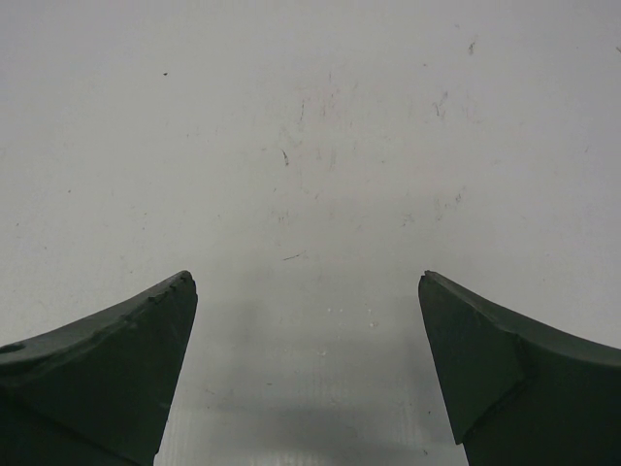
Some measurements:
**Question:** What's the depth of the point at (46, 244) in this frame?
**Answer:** 23.6 centimetres

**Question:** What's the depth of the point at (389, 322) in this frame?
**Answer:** 18.3 centimetres

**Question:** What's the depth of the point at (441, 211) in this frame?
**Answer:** 20.5 centimetres

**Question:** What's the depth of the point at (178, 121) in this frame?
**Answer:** 26.8 centimetres

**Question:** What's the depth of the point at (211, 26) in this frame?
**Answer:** 31.4 centimetres

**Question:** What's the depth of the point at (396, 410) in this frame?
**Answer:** 16.5 centimetres

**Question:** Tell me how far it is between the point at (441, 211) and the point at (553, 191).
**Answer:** 6.0 centimetres

